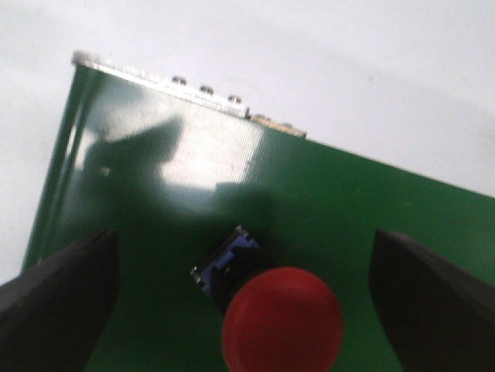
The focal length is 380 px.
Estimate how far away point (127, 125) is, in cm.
16.9
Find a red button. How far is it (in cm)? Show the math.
Position in the image: (284, 325)
Edges: (224, 319), (342, 319)
Size in pixels = 342 - 224 = 118 px
Physical size ≈ 3.3 cm
Depth = focal length * physical size / size in pixels = 380 * 3.3 / 118 = 10.6 cm
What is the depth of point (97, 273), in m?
0.090
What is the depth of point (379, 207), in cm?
20.5
